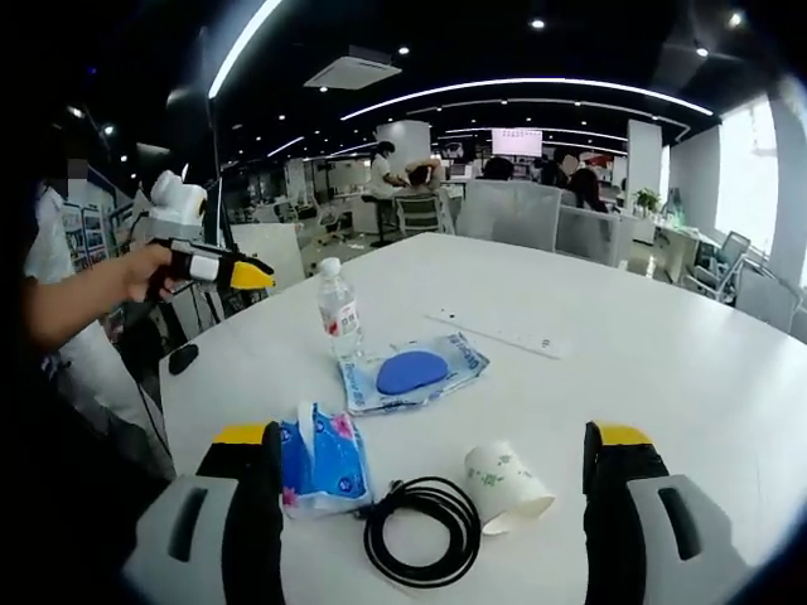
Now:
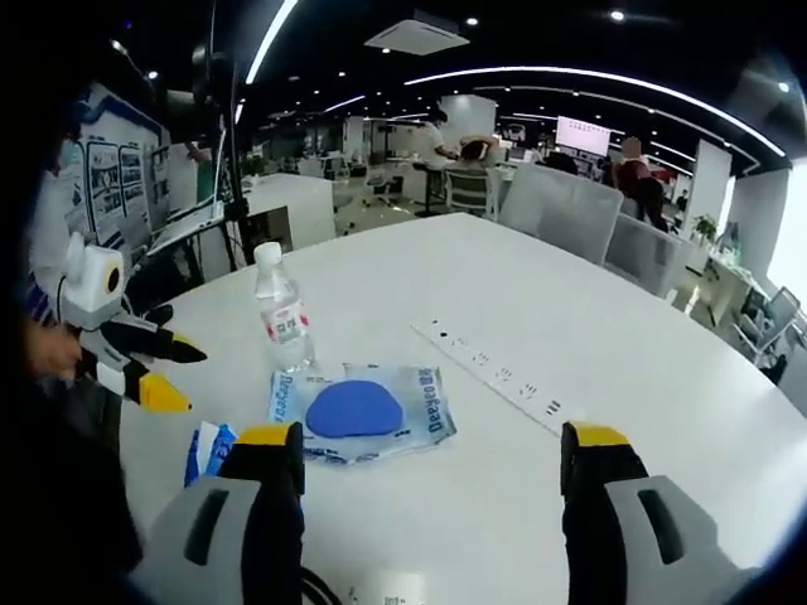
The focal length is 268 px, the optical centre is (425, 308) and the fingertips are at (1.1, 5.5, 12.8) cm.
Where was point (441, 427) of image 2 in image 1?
[478, 363]
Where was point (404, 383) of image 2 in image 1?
[440, 346]
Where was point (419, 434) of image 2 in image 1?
[463, 372]
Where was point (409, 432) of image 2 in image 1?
[456, 374]
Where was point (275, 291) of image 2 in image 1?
[338, 293]
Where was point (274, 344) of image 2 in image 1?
[335, 338]
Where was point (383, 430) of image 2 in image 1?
[438, 377]
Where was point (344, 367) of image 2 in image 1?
[392, 347]
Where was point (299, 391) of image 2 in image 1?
[363, 370]
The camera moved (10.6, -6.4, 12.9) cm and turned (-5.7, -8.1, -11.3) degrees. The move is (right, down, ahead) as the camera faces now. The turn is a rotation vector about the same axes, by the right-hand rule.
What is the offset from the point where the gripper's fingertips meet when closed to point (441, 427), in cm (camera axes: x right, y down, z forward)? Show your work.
Match in image 1: (478, 363)
Lens distortion: too large to triangulate
Estimated depth ~ 27.3 cm
Right of the camera ~ 1.7 cm
Down from the camera ~ 13.2 cm
From the fingertips = (right, down, depth) - fingertips = (1.7, 13.2, 27.3) - (1.1, 5.5, 12.8) = (0.6, 7.7, 14.5) cm
If I closed now, would that point be between the fingertips? no
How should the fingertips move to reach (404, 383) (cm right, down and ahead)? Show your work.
Match in image 1: (440, 346)
Lens distortion: small
With the camera's turn undone = (440, 346) rotated by (5.7, 8.1, 11.3) degrees = (473, 326)
Parallax in x = 473 - 404 = 69 px
Pixels from centre = 473 - 425 = 48 px
Depth = (focal length * move right - pixels from centre * move ahead) / parallax = (268 * 10.6 - 48 * 12.9) / 69 = (2840.8 - 619.2) / 69 = 2221.6 / 69 = 32.2 cm
Right of the camera ~ -2.7 cm
Down from the camera ~ 9.4 cm
From the fingertips = (right, down, depth) - fingertips = (-2.7, 9.4, 32.2) - (1.1, 5.5, 12.8) = (-3.8, 3.9, 19.4) cm
If I closed now, would that point be between the fingertips? no
